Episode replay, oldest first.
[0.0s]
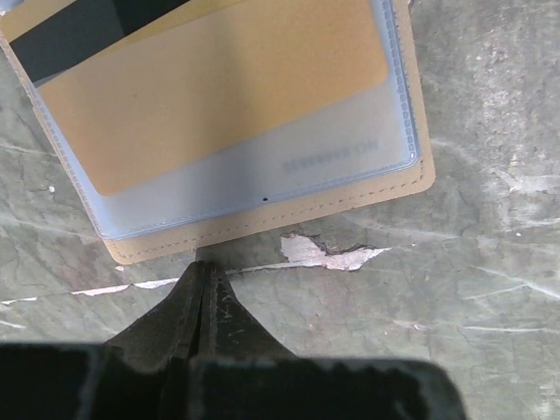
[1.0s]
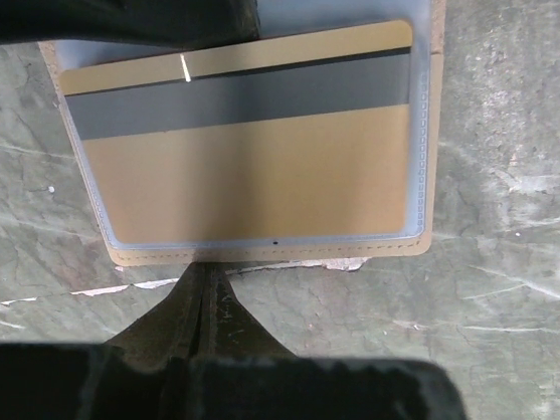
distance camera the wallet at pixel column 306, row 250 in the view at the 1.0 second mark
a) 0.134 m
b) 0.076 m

a

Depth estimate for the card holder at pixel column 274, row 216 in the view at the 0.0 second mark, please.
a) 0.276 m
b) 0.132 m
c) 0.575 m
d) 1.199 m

b

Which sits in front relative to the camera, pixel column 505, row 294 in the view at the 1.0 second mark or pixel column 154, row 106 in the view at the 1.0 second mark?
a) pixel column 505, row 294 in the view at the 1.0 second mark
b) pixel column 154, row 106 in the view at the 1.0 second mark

b

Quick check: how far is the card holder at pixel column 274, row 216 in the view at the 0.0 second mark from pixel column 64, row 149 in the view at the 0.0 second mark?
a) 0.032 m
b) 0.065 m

b

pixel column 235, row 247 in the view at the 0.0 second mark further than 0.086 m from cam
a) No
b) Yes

b

